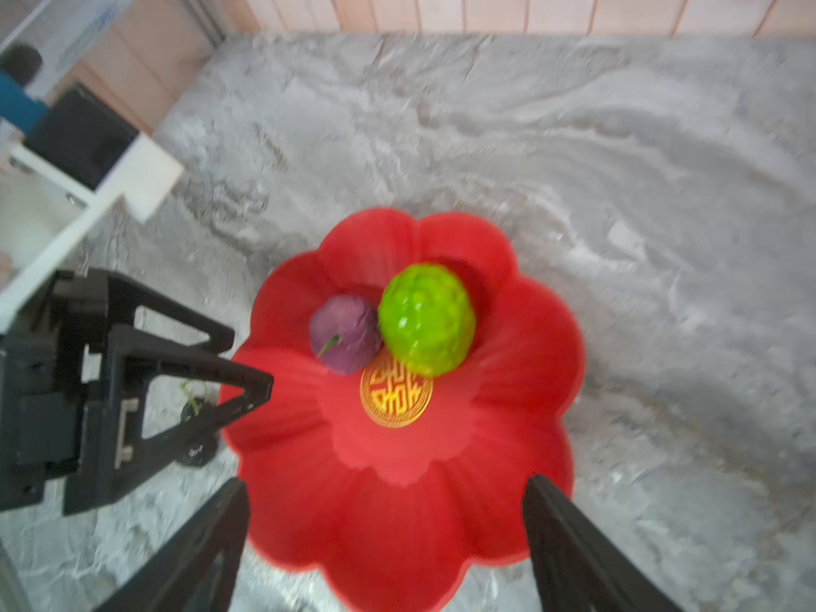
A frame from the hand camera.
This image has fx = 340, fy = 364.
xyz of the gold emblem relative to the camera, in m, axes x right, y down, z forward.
(0.012, 0.069, 0.274)
